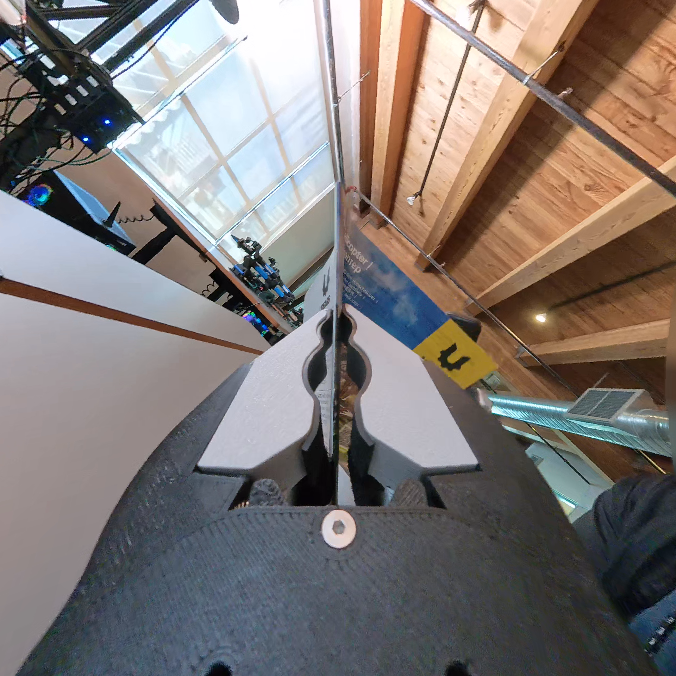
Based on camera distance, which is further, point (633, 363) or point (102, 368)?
point (633, 363)

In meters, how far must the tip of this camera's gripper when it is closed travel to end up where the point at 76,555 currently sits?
0.151

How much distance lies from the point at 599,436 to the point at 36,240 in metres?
4.604

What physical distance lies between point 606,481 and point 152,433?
7.025 metres

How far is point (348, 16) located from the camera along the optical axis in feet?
8.521

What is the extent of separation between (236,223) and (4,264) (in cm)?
388.9

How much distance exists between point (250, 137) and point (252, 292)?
1930 millimetres

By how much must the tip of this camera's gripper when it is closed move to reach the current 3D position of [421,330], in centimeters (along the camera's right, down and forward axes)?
(5.2, 1.1, 2.5)

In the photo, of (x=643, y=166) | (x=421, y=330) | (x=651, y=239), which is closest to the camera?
(x=421, y=330)

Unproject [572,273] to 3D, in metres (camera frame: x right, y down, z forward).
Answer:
(2.611, -0.720, 3.160)

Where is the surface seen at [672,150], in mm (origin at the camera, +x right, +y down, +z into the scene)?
(2207, -1234, 1870)

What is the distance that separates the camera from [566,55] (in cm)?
193.6

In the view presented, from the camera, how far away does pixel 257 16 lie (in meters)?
2.201

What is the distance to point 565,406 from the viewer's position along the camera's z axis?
3.621 metres

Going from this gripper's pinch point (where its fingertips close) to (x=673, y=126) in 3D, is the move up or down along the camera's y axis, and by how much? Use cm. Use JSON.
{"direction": "up", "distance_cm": 132.1}

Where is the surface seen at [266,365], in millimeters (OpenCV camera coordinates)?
(-24, 9, 94)

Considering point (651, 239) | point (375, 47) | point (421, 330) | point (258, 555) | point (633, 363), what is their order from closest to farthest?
1. point (258, 555)
2. point (421, 330)
3. point (651, 239)
4. point (375, 47)
5. point (633, 363)

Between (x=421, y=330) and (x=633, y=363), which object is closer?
(x=421, y=330)

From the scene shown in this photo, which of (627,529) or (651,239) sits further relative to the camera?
(651,239)

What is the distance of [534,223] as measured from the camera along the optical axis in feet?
10.140

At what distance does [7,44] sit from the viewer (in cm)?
124.7

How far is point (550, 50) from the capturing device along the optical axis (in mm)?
1741

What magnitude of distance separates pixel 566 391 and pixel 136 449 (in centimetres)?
592.0

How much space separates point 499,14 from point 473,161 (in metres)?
0.950

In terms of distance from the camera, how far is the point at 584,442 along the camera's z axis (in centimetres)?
462.4

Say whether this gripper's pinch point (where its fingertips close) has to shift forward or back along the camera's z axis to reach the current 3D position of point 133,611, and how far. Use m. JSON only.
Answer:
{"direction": "back", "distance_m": 0.111}

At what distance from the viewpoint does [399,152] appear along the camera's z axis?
3.909 metres
